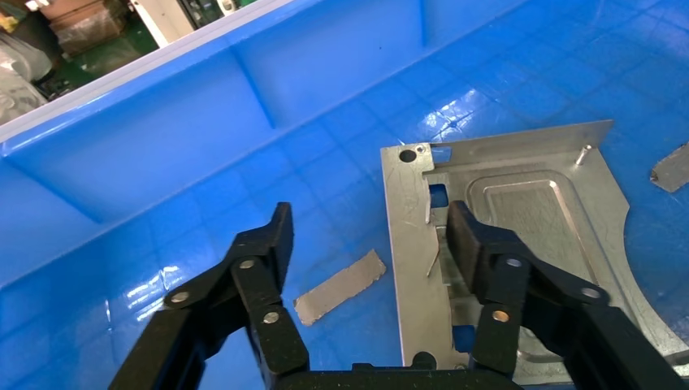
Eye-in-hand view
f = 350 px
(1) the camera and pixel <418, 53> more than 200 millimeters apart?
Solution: Yes
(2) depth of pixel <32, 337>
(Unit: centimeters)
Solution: 26 centimeters or so.
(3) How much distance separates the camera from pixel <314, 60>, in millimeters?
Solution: Roughly 292 millimeters from the viewpoint.
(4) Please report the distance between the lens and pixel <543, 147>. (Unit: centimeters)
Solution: Pixel <543, 147> sits about 24 centimeters away.
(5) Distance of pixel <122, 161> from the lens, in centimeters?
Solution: 27 centimeters from the camera.
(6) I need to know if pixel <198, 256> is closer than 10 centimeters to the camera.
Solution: No
